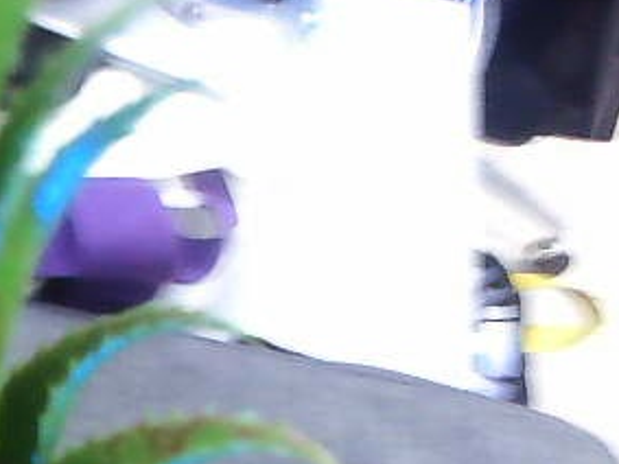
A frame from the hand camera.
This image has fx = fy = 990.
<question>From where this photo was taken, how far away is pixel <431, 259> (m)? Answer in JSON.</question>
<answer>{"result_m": 0.439}</answer>
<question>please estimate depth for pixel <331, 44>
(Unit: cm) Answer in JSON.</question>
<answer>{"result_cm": 53.1}</answer>
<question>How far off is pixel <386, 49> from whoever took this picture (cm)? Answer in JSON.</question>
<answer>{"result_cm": 54.6}</answer>
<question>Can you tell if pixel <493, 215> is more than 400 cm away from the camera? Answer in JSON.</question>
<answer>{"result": false}</answer>
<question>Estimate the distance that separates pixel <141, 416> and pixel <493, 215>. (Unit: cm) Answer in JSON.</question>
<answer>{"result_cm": 151.4}</answer>
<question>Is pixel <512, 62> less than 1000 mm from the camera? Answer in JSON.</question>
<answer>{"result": false}</answer>
